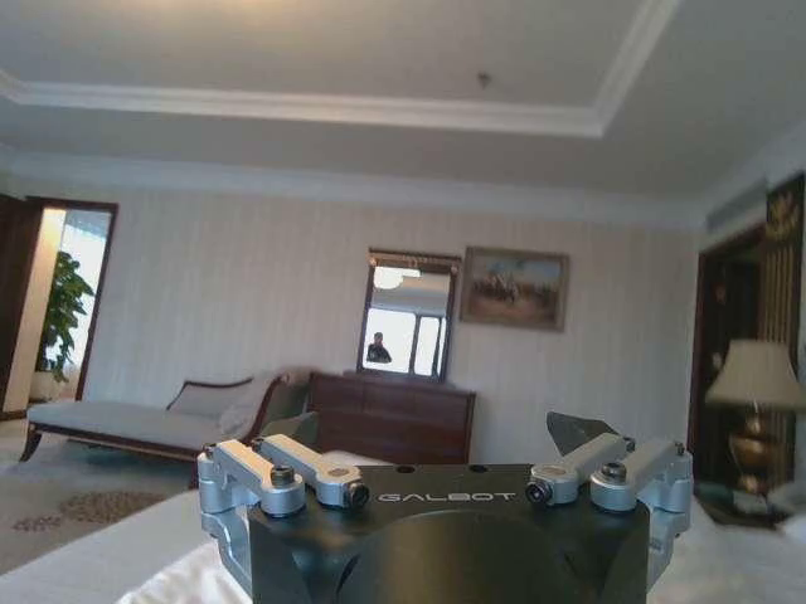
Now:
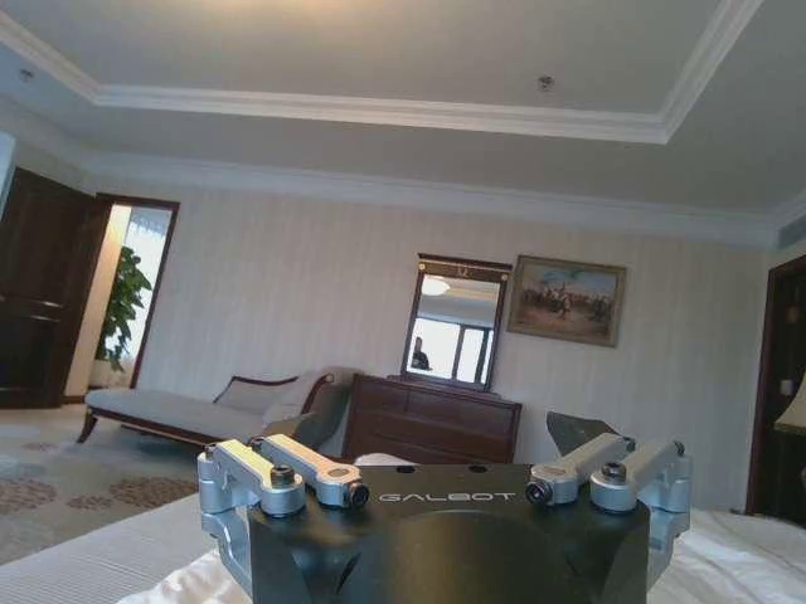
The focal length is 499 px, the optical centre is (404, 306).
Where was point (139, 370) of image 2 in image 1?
[84, 380]
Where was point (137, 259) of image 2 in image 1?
[76, 264]
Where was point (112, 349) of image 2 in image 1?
[54, 359]
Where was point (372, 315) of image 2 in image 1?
[325, 312]
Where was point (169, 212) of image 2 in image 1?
[107, 214]
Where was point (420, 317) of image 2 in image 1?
[373, 309]
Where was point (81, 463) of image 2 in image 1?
[25, 483]
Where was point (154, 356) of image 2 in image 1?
[100, 365]
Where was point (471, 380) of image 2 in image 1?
[427, 372]
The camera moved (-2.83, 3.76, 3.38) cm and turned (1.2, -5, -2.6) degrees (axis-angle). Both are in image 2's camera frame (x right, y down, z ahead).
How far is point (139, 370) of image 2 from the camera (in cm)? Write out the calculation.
Same point in image 1: (84, 380)
Lens distortion: small
Without the rotation = (84, 380) rotated by (-1.2, 5, 2.6) degrees = (138, 374)
Shift in y = 374 − 370 = 4 px, too small to triangulate
Estimated depth ≈ 427.8 cm
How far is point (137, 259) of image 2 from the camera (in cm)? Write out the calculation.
Same point in image 1: (76, 264)
Lens distortion: small
Without the rotation = (76, 264) rotated by (-1.2, 5, 2.6) degrees = (137, 263)
Shift in y = 263 − 259 = 4 px, too small to triangulate
Estimated depth ≈ 479.4 cm
